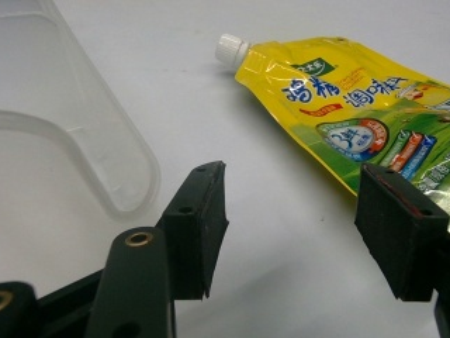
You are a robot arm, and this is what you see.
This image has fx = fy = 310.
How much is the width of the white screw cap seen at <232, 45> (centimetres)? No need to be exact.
2 centimetres

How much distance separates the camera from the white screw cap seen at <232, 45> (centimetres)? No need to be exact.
21 centimetres

